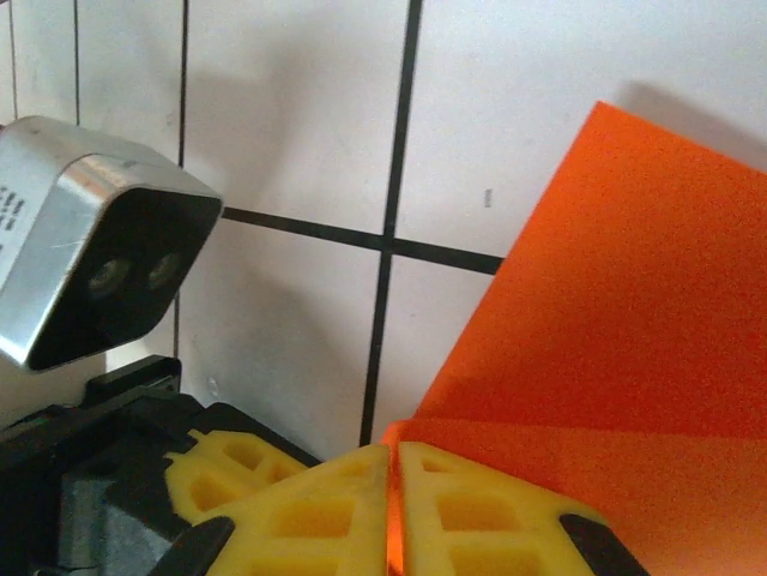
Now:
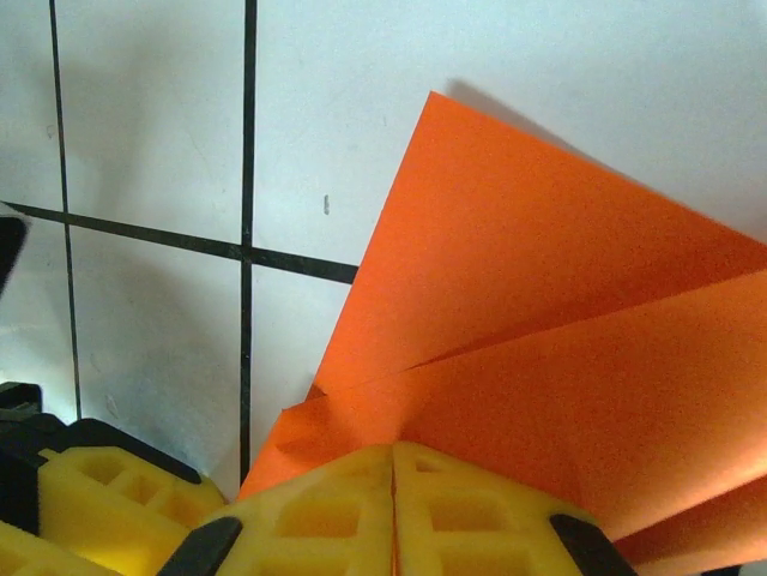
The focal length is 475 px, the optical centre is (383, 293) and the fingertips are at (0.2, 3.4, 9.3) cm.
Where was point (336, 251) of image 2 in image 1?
[490, 244]
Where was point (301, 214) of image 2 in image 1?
[455, 207]
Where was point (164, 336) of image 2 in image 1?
[283, 323]
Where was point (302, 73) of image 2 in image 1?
[471, 69]
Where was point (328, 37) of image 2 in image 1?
[505, 34]
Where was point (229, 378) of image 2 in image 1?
[355, 366]
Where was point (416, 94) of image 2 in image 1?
[607, 91]
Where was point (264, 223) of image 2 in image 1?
[410, 215]
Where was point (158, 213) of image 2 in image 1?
[290, 202]
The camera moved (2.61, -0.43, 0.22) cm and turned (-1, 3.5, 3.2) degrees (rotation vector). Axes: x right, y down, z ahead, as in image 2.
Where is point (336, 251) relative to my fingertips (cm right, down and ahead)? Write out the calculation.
Same point in image 1: (490, 244)
Lens distortion: small
Without the rotation = (490, 244) rotated by (1, -3.5, -3.2) degrees = (457, 231)
Shift in x = 457 - 336 = 121 px
Pixels from centre = 457 - 383 = 74 px
Depth = (focal length * move right - pixels from centre * move ahead) / shift = (475 * 2.61 - 74 * 0.22) / 121 = (1239.75 - 16.28) / 121 = 1223.47 / 121 = 10.1 cm
Right of the camera = (x - centre x) * depth / focal length = (336 - 383) * 10.1 / 475 = -1.0 cm
Down from the camera = (y - centre y) * depth / focal length = (251 - 293) * 10.1 / 475 = -0.9 cm
Offset = (right, down, depth) - fingertips = (-1.0, -0.9, 10.1) - (0.2, 3.4, 9.3) = (-1.2, -4.3, 0.8) cm
Between the fingers? no
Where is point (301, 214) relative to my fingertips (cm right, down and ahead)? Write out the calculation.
Same point in image 1: (455, 207)
Lens distortion: small
Without the rotation = (455, 207) rotated by (1, -3.5, -3.2) degrees = (421, 196)
Shift in x = 421 - 301 = 120 px
Pixels from centre = 421 - 383 = 38 px
Depth = (focal length * move right - pixels from centre * move ahead) / shift = (475 * 2.61 - 38 * 0.22) / 120 = (1239.75 - 8.36) / 120 = 1231.39 / 120 = 10.3 cm
Right of the camera = (x - centre x) * depth / focal length = (301 - 383) * 10.3 / 475 = -1.8 cm
Down from the camera = (y - centre y) * depth / focal length = (214 - 293) * 10.3 / 475 = -1.7 cm
Offset = (right, down, depth) - fingertips = (-1.8, -1.7, 10.3) - (0.2, 3.4, 9.3) = (-2.0, -5.1, 1.0) cm
Between the fingers? no
